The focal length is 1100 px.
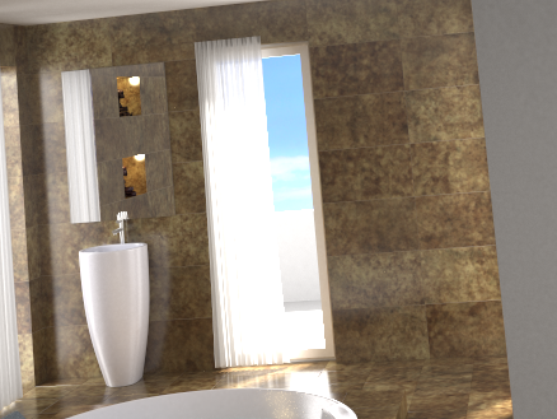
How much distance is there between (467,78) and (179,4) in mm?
2010

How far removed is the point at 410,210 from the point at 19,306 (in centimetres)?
278

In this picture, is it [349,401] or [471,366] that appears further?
[471,366]

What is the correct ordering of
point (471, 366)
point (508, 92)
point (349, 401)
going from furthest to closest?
point (471, 366) > point (349, 401) > point (508, 92)

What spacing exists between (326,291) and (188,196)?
3.79 ft

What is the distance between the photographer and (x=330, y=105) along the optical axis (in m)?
7.58

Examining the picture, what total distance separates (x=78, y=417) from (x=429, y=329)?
97.1 inches

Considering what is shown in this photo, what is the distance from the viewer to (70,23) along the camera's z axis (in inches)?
312

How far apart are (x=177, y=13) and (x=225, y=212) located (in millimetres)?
1430

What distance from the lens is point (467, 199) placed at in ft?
24.4

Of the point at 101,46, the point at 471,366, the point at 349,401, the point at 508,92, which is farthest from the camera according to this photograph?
the point at 101,46

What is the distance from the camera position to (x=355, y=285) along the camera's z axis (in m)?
7.68

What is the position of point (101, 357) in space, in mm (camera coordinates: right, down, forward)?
(-1172, 948, 7733)

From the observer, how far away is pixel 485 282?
24.6 feet

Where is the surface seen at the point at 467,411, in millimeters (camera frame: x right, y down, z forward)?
(1047, 1090, 6342)

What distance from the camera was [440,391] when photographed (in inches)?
268

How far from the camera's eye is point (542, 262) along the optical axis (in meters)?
3.63

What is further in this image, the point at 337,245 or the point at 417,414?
the point at 337,245

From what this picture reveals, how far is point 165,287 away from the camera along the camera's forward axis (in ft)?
26.1

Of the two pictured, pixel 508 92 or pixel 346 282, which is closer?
pixel 508 92

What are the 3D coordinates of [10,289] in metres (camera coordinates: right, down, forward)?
(-1.75, 0.50, 7.58)

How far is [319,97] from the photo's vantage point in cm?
759

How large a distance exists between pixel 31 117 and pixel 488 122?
5.09m
